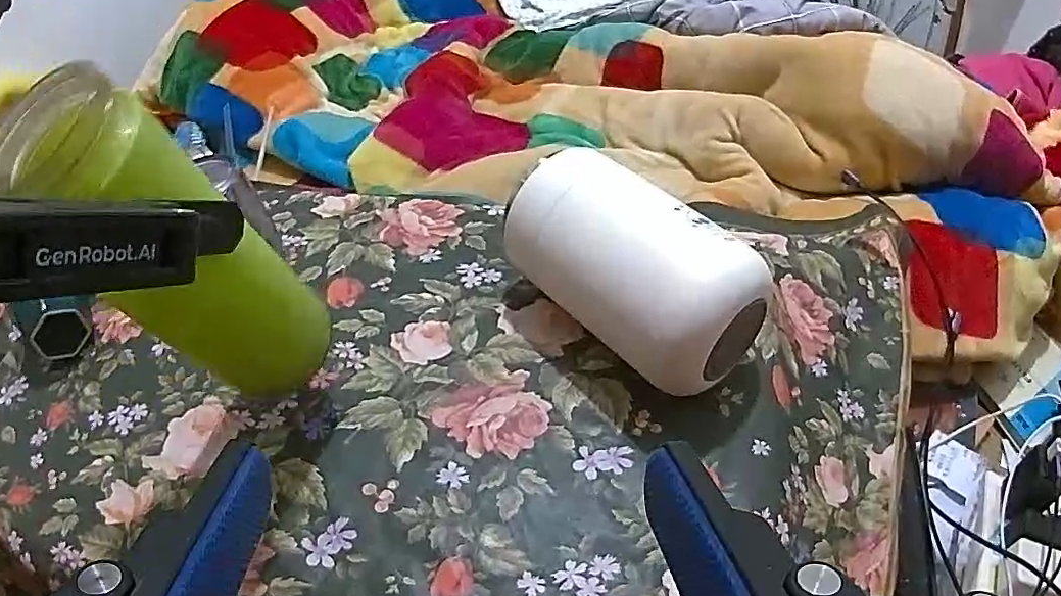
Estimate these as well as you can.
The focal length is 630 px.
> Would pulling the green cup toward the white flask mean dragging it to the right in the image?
Yes
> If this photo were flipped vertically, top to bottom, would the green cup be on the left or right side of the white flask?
Left
